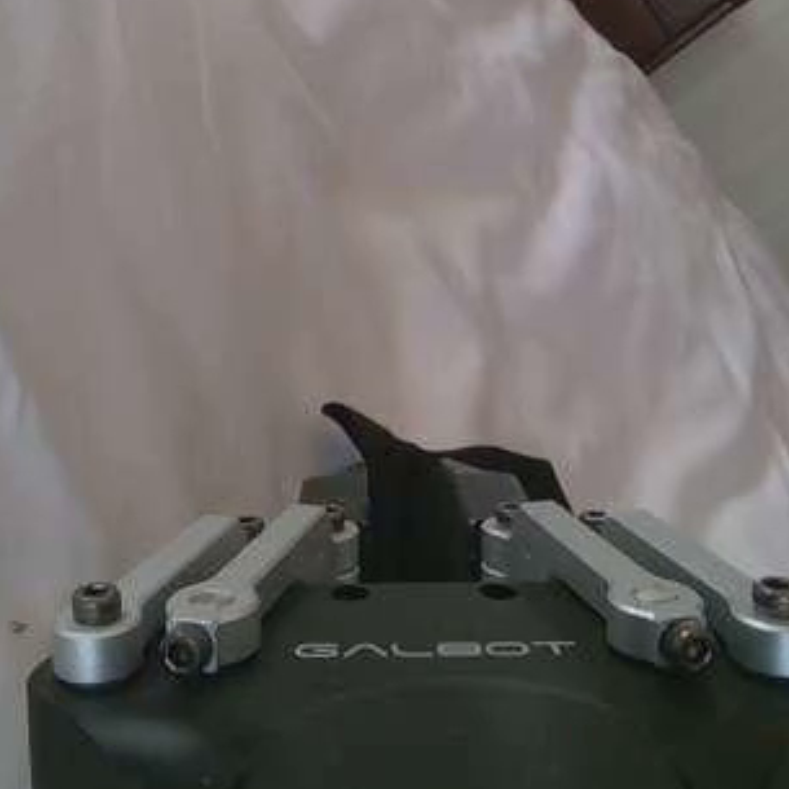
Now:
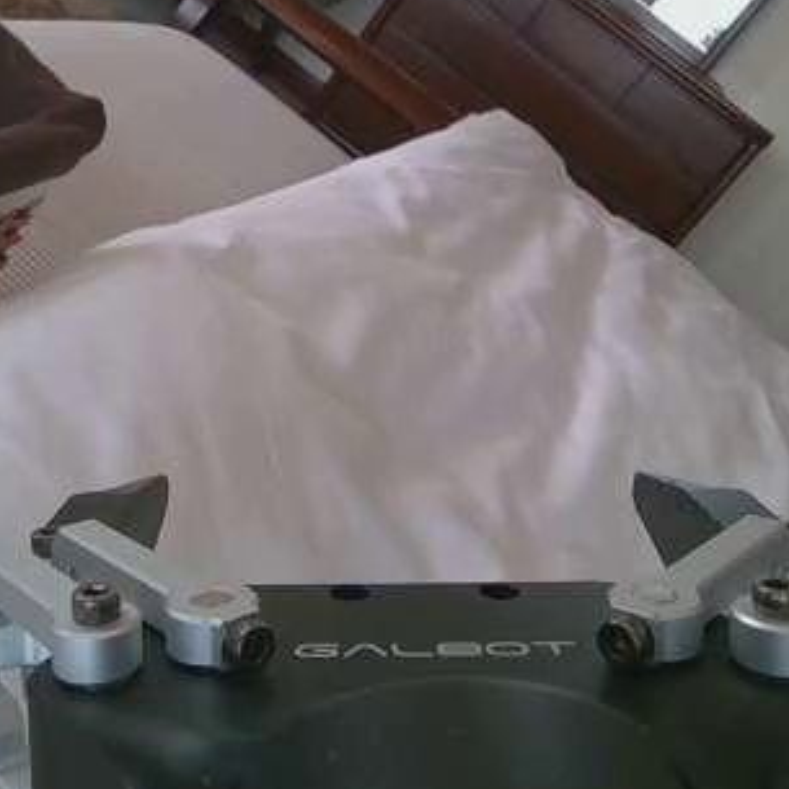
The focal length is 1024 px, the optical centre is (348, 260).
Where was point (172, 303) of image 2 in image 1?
out of view
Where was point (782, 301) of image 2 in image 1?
[711, 171]
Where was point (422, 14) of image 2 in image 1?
out of view
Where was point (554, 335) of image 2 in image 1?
[541, 111]
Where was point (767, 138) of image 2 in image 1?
out of view
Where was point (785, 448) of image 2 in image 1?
[744, 296]
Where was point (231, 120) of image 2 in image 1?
out of view
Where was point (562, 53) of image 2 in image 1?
out of view
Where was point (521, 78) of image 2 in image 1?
out of view
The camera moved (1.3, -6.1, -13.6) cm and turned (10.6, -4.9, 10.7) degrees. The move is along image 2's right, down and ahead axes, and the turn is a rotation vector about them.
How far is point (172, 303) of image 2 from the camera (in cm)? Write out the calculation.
In image 1: out of view, so can't triangulate
Estimated depth: about 41.5 cm
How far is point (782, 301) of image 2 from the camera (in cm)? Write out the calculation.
In image 1: (711, 171)
Lens distortion: small
Without the rotation = (711, 171) rotated by (-10.6, 4.9, -10.7) degrees = (804, 284)
Parallax in x = 804 - 782 = 22 px
Pixels from centre = 804 - 348 = 456 px
Depth = (focal length * move right - pixels from centre * move ahead) / parallax = (1024 * 1.3 - 456 * (-13.6)) / 22 = (1331.2 - (-6201.6)) / 22 = 7532.8 / 22 = 342.4 cm
